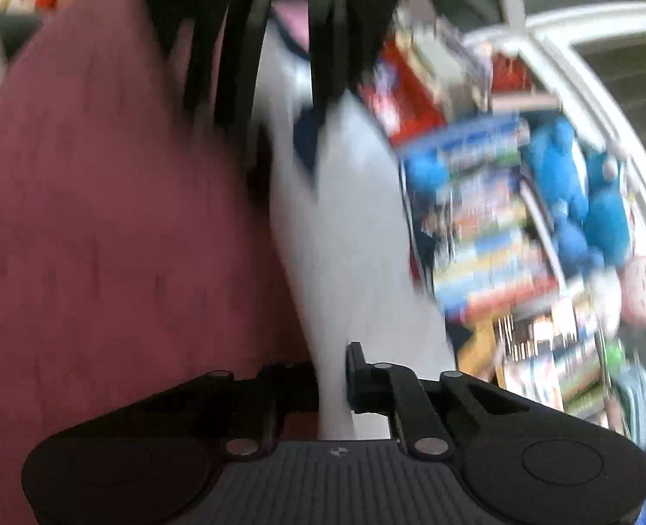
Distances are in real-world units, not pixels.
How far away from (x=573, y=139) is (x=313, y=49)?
0.561m

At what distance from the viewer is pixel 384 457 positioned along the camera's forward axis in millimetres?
52

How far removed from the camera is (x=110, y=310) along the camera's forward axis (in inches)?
3.34

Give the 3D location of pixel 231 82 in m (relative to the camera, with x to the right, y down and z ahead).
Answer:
(-0.035, -0.068, 0.106)

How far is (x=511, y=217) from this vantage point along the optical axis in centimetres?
51.5

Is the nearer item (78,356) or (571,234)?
(78,356)

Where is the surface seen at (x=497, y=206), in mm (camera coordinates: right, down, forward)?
(319, -106, 527)

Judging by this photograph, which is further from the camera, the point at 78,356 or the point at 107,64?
the point at 107,64

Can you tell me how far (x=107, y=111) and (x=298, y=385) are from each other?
12.7cm

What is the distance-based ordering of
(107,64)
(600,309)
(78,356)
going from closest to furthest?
1. (78,356)
2. (107,64)
3. (600,309)

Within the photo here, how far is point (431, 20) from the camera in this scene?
2.112ft

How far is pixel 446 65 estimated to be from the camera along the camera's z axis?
0.502 meters

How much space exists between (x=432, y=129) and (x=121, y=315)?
0.602 m

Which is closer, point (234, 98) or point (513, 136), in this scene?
point (234, 98)

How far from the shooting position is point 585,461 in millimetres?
38

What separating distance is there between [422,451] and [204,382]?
0.194ft

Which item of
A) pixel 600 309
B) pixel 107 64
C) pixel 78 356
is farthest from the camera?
pixel 600 309

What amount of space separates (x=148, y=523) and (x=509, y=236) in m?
0.621

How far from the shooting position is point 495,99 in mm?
502

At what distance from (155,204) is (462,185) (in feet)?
1.839

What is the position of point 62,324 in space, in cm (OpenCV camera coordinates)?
(-7.5, 1.7, 6.9)

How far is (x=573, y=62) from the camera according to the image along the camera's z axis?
1.819 ft

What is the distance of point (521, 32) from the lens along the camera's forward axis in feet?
2.130
